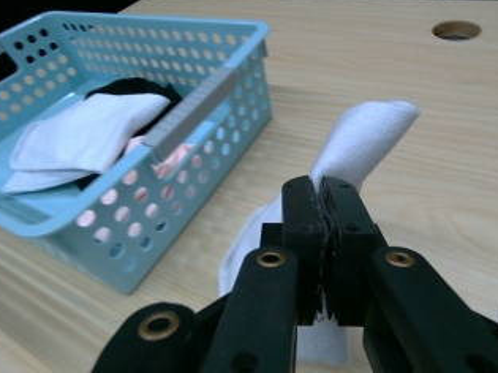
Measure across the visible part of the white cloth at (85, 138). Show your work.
Physical size ~ 14.9 cm
Edge pixels: (13, 173), (167, 100)
Size in the image = sqrt((167 - 13)**2 + (173 - 100)**2) = 170 px
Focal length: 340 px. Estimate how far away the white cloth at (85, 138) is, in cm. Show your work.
Depth = focal length * physical size / size in the image = 340 * 14.9 / 170 = 29.8 cm
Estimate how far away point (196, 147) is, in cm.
22.7
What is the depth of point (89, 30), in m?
0.358
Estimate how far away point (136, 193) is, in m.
0.193
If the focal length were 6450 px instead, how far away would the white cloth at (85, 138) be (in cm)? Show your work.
Depth = focal length * physical size / size in the image = 6450 * 14.9 / 170 = 565.3 cm
